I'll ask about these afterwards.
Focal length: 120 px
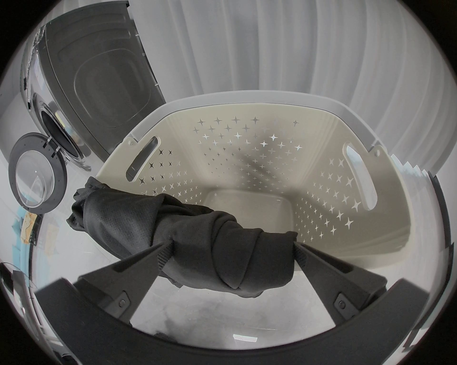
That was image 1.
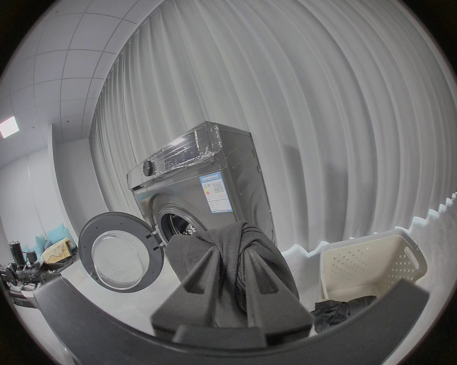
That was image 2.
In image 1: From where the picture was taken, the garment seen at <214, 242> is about 9.6 centimetres away.
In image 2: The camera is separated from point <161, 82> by 78.0 centimetres.
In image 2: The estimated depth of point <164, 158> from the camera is 37.1 centimetres.
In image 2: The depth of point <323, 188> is 60.0 centimetres.
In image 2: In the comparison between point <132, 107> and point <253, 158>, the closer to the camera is point <253, 158>.
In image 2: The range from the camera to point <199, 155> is 30.0 centimetres.
